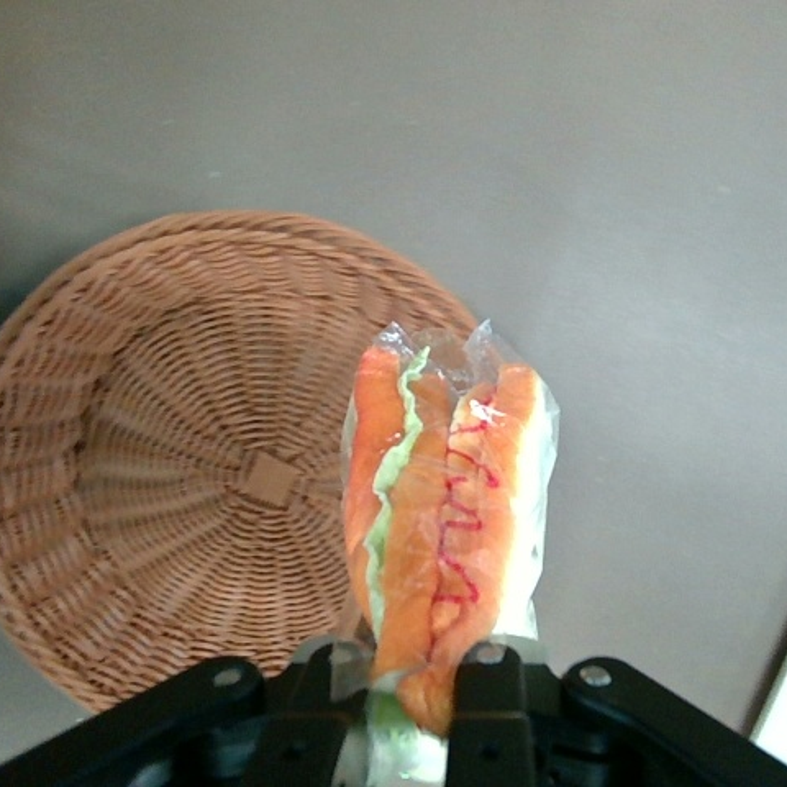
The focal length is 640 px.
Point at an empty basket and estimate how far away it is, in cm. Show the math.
Position in the image: (168, 476)
Edges: (68, 694), (283, 215)
Span in the image = sqrt((283 - 68)^2 + (694 - 215)^2) = 525 px
Actual span ≈ 27.5 cm
Depth = focal length * actual span / span in the image = 640 * 27.5 / 525 = 33.5 cm
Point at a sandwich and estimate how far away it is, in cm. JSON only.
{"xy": [443, 502], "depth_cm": 13.6}
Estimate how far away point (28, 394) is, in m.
0.32
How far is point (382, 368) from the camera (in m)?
0.18
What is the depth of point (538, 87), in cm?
36.7
